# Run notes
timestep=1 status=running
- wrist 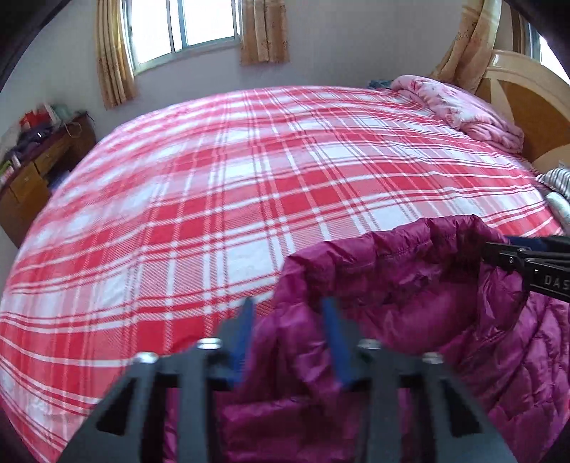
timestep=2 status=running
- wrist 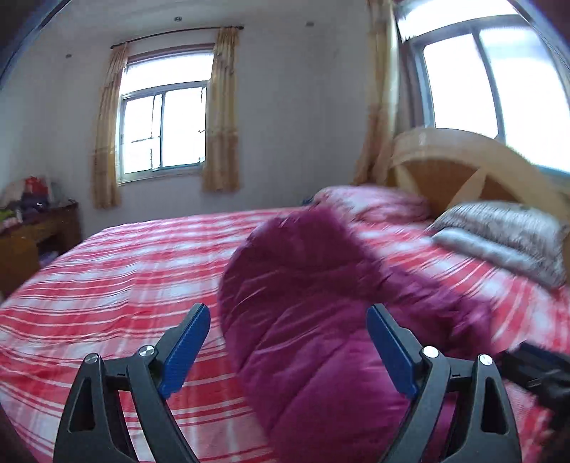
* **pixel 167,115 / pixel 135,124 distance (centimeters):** 39.3
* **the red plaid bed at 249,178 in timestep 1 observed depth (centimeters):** 30.1
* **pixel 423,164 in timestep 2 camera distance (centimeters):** 106.3
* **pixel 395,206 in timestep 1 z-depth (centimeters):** 25.2
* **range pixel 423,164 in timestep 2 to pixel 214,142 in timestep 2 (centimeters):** 174.6
